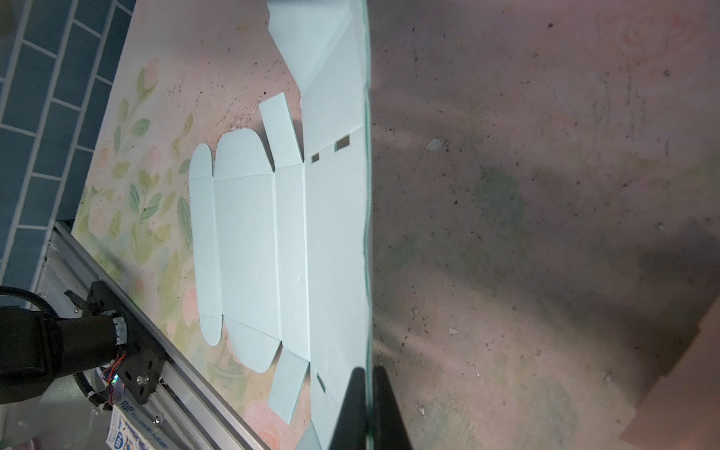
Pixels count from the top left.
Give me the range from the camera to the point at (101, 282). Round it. around 39cm
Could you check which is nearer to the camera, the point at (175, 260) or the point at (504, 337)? the point at (504, 337)
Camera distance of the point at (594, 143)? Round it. around 17cm
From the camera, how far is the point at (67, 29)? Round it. around 42cm
